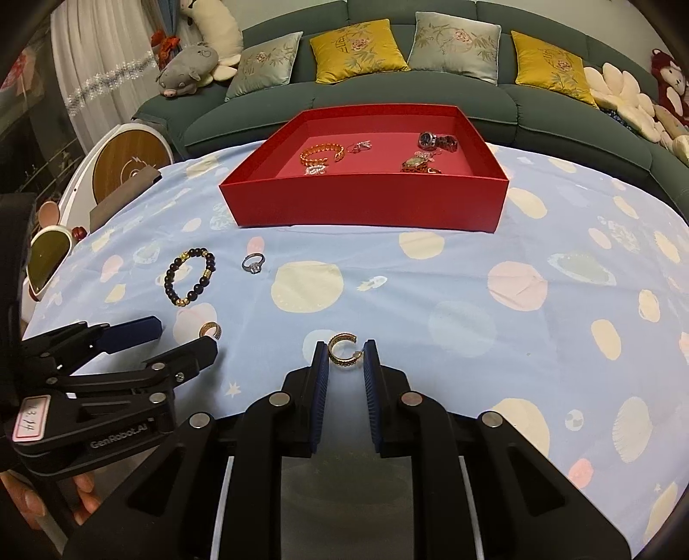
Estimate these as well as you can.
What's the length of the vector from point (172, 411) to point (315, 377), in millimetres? Estimated: 62 millimetres.
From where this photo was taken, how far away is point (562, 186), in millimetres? About 225 millimetres.
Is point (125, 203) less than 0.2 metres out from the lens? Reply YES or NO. NO
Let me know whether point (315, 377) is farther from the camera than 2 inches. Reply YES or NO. YES
